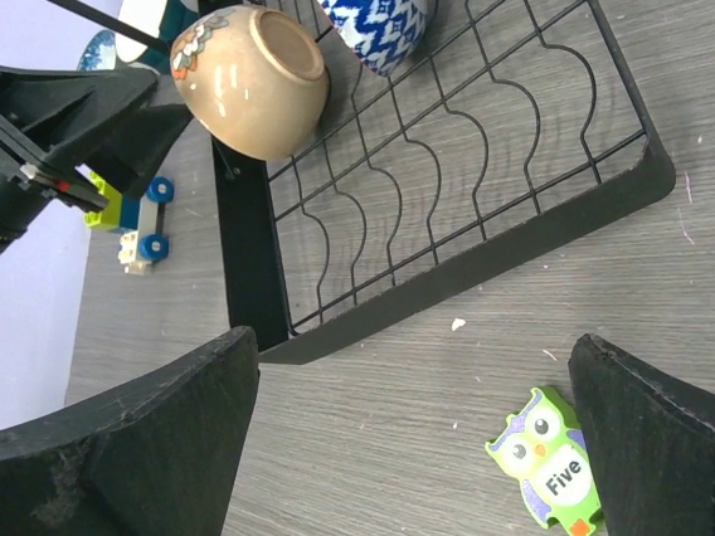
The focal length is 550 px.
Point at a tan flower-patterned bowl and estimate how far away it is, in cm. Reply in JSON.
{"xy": [247, 58], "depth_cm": 35.6}
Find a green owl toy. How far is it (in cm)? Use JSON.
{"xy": [539, 448], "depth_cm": 28.3}
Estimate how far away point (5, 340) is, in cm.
70.4
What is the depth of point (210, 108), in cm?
36.5
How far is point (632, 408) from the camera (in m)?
0.10
